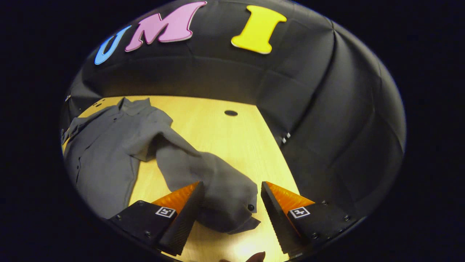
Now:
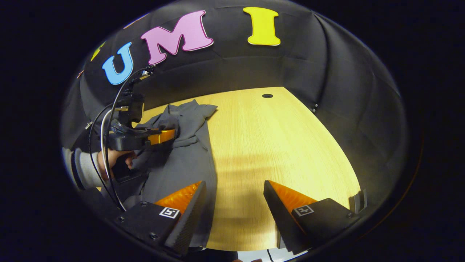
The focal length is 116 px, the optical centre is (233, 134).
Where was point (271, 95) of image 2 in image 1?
[236, 113]
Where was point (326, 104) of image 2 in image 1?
[301, 136]
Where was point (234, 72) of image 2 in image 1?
[201, 76]
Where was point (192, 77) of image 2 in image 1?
[157, 72]
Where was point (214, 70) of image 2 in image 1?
[180, 69]
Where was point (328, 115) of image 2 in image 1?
[299, 148]
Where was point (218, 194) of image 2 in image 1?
hidden
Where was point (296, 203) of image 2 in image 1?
on the gripper
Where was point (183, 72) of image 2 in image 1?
[150, 65]
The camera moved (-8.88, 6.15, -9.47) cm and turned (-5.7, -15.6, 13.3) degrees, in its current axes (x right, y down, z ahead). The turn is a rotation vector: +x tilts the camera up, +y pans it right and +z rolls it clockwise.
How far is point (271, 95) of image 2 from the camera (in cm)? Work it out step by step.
Match in image 1: (236, 113)
Lens distortion: too large to triangulate
Depth ≈ 51.2 cm
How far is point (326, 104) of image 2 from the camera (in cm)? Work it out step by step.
Match in image 1: (301, 136)
Lens distortion: too large to triangulate
Depth ≈ 49.3 cm
